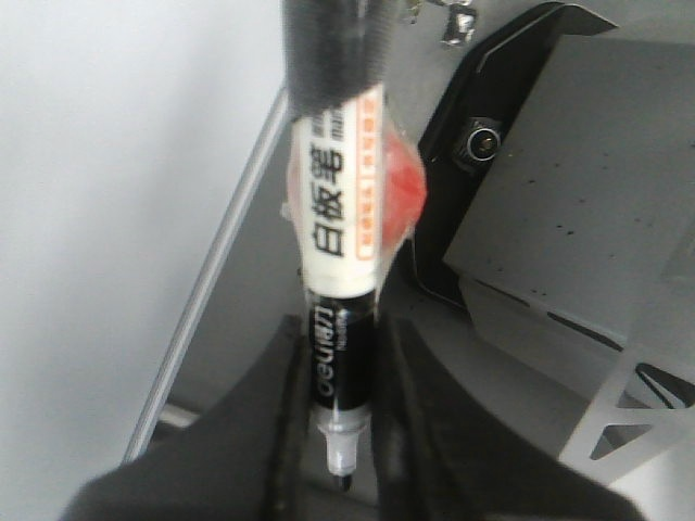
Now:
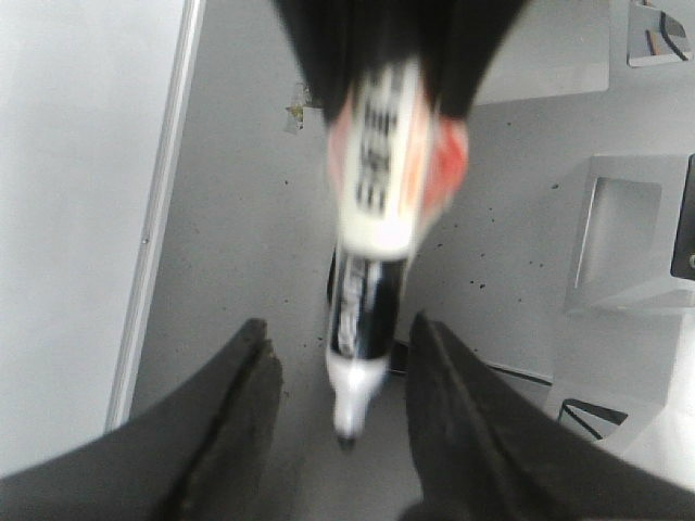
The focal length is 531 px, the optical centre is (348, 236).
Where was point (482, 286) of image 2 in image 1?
[571, 232]
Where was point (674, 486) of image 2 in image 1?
on the gripper
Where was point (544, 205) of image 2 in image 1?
[672, 162]
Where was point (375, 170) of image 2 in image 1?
moved
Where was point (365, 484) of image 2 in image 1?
hidden
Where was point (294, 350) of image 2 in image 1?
hidden
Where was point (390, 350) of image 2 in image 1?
on the gripper
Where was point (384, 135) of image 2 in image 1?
moved
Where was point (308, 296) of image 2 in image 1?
hidden
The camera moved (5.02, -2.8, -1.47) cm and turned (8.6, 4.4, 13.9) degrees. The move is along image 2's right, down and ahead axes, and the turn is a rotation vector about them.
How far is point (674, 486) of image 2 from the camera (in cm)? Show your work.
In image 1: it moves with the camera, so can't triangulate
Estimated depth ≈ 6.7 cm
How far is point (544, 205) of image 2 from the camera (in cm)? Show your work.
In image 1: (672, 162)
Lens distortion: small
With the camera's turn undone = (672, 162) rotated by (-8.6, -4.4, -13.9) degrees = (597, 177)
Disparity in x = 597 - 544 = 53 px
Pixels from centre = 597 - 348 = 249 px
Depth = (focal length × move right - pixels from centre × move ahead) / disparity = (531 × 5.02 - 249 × (-1.47)) / 53 = (2665.62 - (-366.03)) / 53 = 3031.65 / 53 = 57.2 cm
